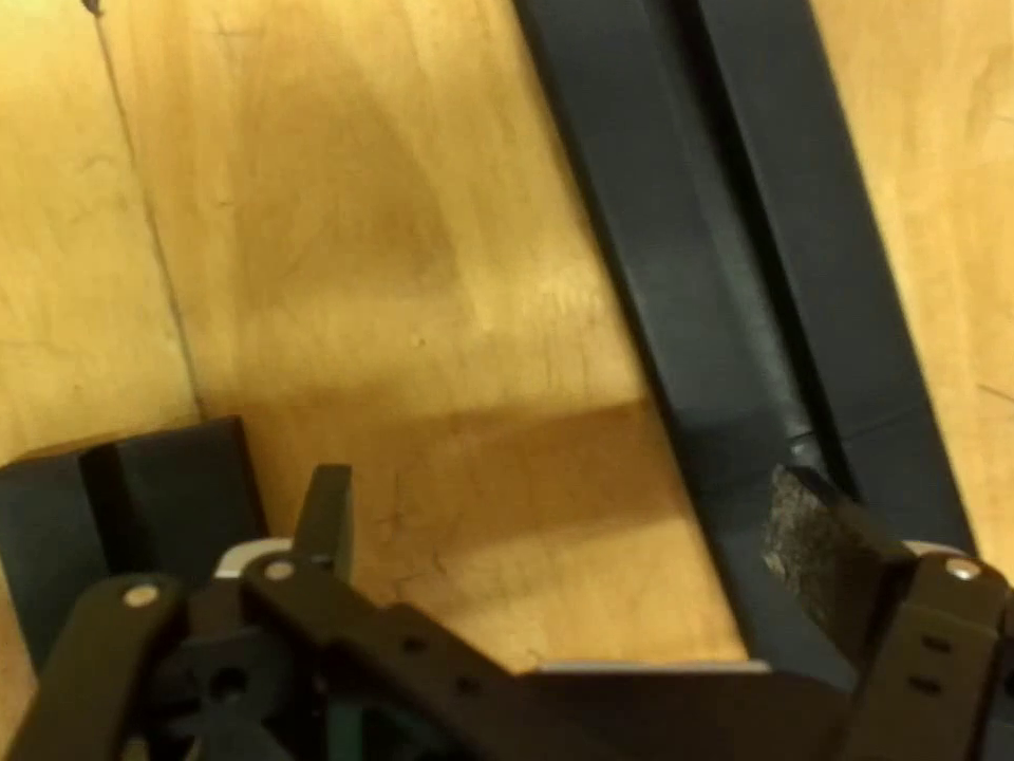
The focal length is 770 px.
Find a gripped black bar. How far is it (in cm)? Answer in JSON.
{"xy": [678, 183], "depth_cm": 19.8}
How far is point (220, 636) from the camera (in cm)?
10.9
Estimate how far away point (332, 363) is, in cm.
20.4
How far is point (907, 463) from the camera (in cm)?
20.6
